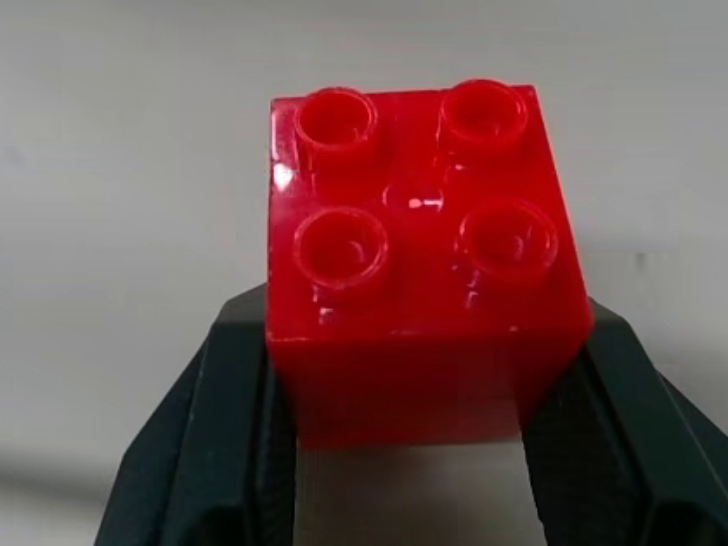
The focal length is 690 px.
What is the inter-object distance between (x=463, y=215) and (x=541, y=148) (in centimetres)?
1.3

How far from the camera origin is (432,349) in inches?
2.74

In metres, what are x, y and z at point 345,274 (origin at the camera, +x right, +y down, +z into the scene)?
(-0.002, 0.000, 0.069)

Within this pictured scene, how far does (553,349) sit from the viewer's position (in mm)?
71

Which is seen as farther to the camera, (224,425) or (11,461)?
(11,461)

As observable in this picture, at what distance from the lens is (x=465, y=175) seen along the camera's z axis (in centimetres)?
7.5

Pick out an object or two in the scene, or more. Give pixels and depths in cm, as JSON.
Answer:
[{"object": "red cube", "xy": [416, 262], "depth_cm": 7.1}]

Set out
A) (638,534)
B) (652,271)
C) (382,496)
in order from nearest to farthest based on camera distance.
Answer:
(638,534)
(382,496)
(652,271)

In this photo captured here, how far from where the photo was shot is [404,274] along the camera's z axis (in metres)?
0.070

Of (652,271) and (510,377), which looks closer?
(510,377)

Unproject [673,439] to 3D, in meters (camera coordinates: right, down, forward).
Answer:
(0.028, 0.015, 0.065)

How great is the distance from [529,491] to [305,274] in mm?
43

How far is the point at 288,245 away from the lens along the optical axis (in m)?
0.073

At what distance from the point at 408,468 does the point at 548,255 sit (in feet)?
0.119

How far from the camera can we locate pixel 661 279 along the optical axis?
0.107 m

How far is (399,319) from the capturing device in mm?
68

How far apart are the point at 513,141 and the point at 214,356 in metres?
0.039

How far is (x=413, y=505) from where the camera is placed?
0.286ft
